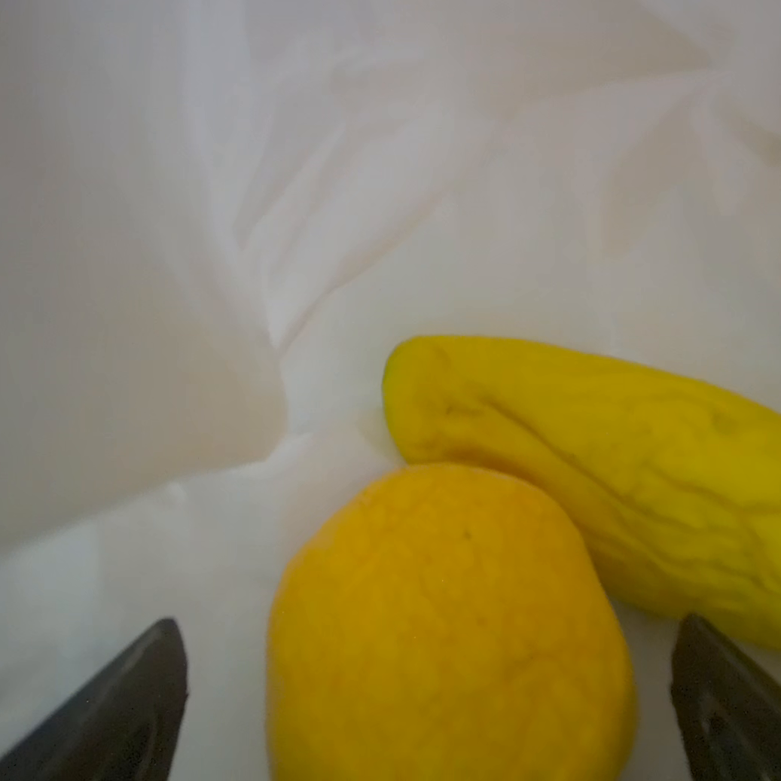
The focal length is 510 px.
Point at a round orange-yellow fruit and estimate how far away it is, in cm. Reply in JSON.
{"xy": [450, 622], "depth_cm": 8.6}
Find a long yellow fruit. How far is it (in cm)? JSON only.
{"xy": [674, 504], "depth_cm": 10.4}
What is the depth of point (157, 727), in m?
0.082
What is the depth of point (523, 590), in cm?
8.9
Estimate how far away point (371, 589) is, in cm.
9.1
